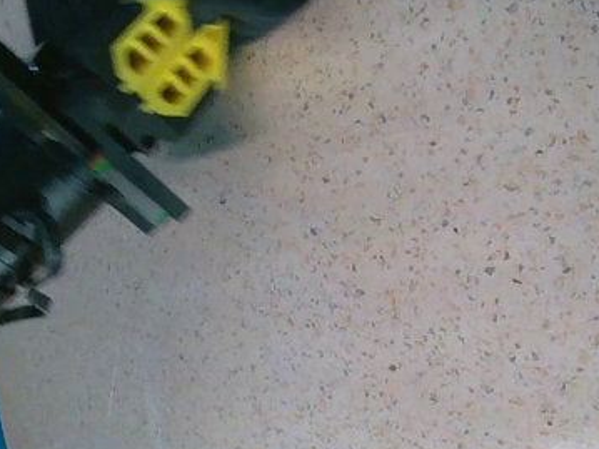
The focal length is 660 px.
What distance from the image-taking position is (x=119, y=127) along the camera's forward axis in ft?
0.934

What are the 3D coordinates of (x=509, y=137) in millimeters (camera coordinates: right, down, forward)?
(76, -31, 229)

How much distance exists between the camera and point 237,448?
38.8cm

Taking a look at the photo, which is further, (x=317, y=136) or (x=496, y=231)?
(x=317, y=136)

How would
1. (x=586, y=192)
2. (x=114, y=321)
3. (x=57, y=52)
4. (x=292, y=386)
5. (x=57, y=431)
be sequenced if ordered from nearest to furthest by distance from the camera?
(x=586, y=192) < (x=57, y=52) < (x=292, y=386) < (x=114, y=321) < (x=57, y=431)

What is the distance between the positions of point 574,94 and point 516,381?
0.108m

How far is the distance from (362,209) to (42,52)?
0.480 feet

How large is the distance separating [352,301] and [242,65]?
5.15 inches

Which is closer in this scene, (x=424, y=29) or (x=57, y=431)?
(x=424, y=29)

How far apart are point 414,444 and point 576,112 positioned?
159 mm

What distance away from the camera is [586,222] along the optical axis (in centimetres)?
21.1

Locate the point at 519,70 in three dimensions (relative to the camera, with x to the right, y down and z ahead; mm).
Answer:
(77, -54, 223)

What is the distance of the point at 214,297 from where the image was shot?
0.384 metres

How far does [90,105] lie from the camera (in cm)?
27.6

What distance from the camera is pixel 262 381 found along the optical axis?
36.0 centimetres

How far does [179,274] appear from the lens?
40.8cm

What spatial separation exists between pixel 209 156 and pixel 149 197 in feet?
0.281

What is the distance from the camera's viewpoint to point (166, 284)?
1.384 feet

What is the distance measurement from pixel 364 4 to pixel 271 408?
214mm

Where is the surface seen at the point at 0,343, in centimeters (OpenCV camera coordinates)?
(-28.9, 11.7, 67.5)

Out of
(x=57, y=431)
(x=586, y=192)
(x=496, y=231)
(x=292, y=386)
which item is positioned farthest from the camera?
(x=57, y=431)

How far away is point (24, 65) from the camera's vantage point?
0.910 feet

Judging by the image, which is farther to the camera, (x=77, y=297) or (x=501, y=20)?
(x=77, y=297)
